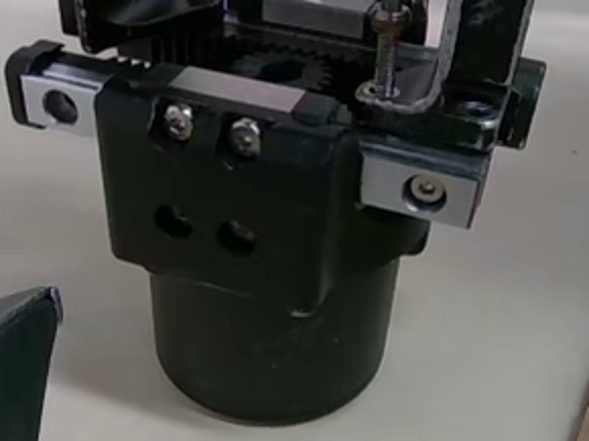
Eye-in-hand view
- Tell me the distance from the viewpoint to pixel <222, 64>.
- 5.5 in.
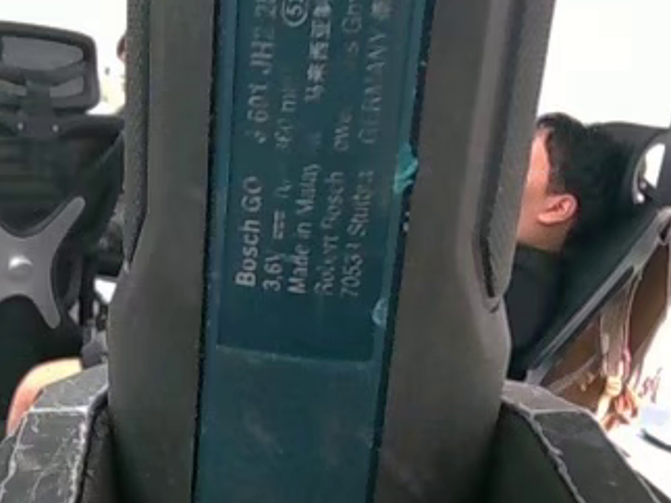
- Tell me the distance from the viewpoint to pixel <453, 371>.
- 2.8 in.
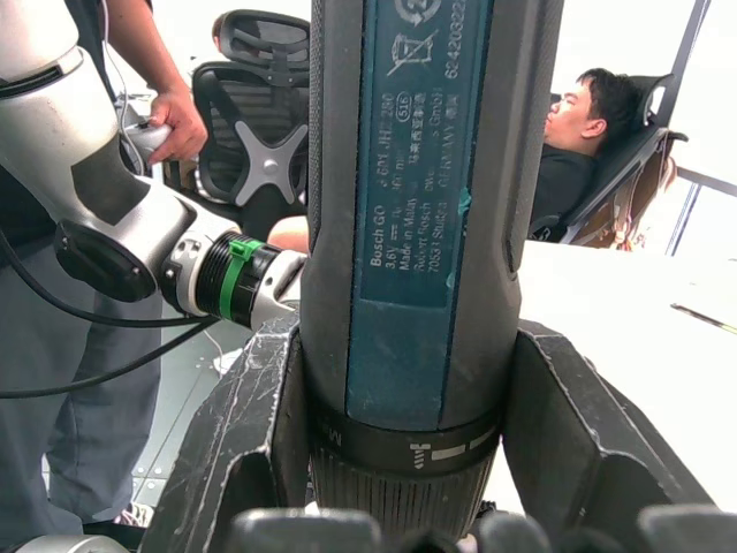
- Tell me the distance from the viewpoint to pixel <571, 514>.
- 2.4 in.
